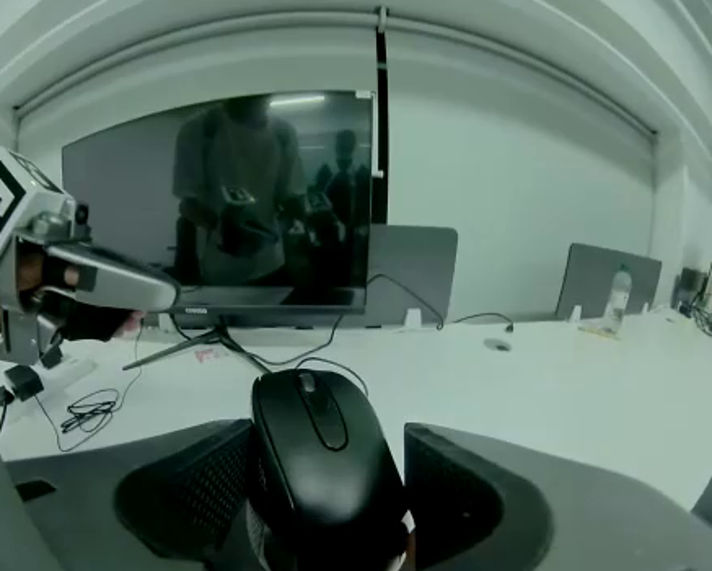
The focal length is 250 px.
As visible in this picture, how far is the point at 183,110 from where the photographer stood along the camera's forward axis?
308 mm

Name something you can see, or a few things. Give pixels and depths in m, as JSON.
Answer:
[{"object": "black mouse", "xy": [321, 455], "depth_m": 0.072}]

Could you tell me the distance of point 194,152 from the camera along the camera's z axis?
1.086ft

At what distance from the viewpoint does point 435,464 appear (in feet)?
0.23

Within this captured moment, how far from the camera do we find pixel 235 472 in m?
0.07

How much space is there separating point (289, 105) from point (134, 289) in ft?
1.15

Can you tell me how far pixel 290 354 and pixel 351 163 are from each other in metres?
0.37

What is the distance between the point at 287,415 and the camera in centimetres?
7.8

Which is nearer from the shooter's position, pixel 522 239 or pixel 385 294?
pixel 385 294

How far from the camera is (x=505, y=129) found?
0.82 metres

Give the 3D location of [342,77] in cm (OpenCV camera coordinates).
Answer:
(-2.6, -71.4, 72.1)

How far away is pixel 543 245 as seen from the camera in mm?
936

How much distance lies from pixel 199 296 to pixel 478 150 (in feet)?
3.26

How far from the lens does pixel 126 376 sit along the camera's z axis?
33.5 cm

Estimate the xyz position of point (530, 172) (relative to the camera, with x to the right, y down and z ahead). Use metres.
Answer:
(0.701, -0.457, 0.864)

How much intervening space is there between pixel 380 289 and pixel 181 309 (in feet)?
1.40

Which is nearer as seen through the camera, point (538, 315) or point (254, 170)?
point (254, 170)

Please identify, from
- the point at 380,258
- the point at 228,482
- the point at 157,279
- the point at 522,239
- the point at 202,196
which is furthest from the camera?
the point at 522,239
